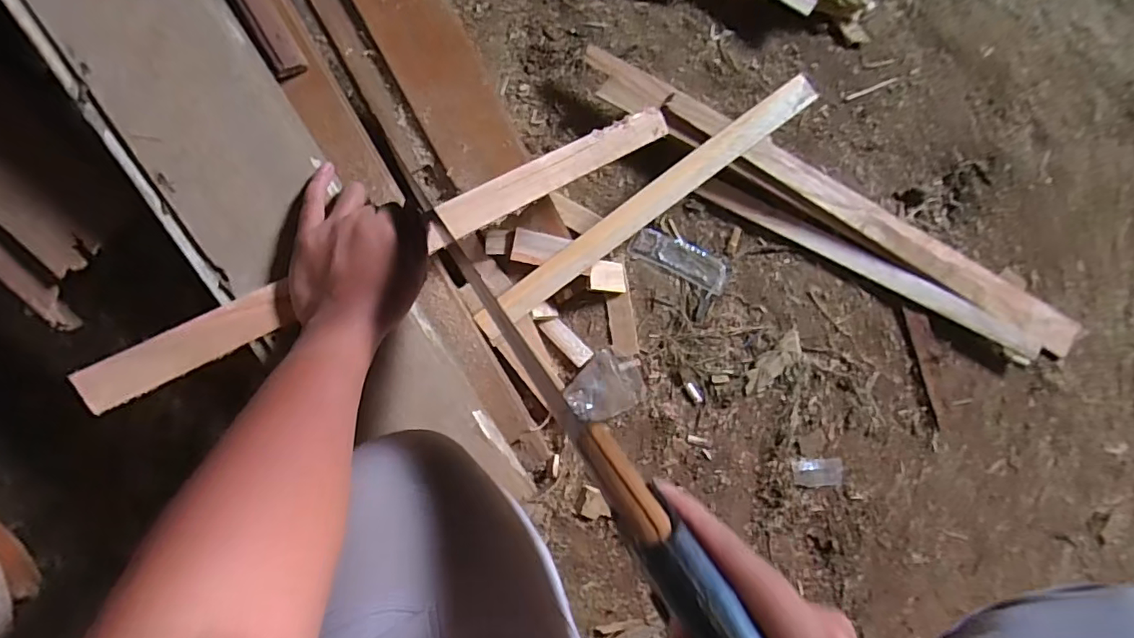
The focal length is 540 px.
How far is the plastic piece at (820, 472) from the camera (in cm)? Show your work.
Edges: (791, 469), (844, 469)
Real span ≈ 6.6 cm
Apparent span = 844 − 791 = 53 px
Depth = focal length × real span ÷ apparent span = 540 × 6.6 ÷ 53 = 67.2 cm
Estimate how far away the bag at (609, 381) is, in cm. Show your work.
Edges: (563, 391), (645, 391)
Real span ≈ 10.0 cm
Apparent span = 645 − 563 = 82 px
Depth = focal length × real span ÷ apparent span = 540 × 10.0 ÷ 82 = 65.9 cm
